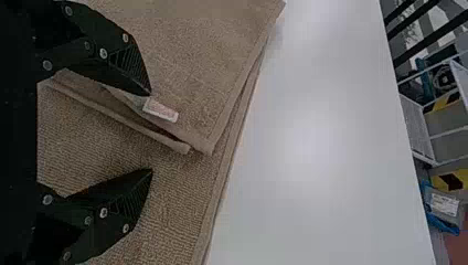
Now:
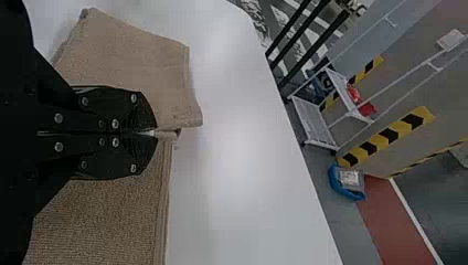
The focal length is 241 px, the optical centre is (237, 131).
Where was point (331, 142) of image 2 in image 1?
[429, 155]
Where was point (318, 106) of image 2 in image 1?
[422, 106]
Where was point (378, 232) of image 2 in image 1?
out of view
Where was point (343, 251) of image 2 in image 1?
out of view
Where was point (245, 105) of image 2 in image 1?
[353, 120]
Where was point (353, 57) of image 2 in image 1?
out of view
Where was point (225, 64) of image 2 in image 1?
[334, 54]
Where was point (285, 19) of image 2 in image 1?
out of view
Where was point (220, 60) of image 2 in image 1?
[327, 47]
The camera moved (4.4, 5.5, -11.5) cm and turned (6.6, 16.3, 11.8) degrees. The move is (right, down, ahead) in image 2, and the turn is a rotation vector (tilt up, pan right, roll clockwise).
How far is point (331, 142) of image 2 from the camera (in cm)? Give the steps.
Match in image 1: (429, 155)
Lens distortion: small
With the camera's turn undone = (429, 155) rotated by (-6.6, -16.3, -11.8) degrees = (340, 150)
Shift in x = 340 − 331 = 9 px, too small to triangulate
Estimated depth ≈ 223.1 cm
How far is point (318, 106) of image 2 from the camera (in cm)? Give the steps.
Match in image 1: (422, 106)
Lens distortion: small
With the camera's turn undone = (422, 106) rotated by (-6.6, -16.3, -11.8) degrees = (325, 110)
Shift in x = 325 − 318 = 7 px, too small to triangulate
Estimated depth ≈ 255.1 cm
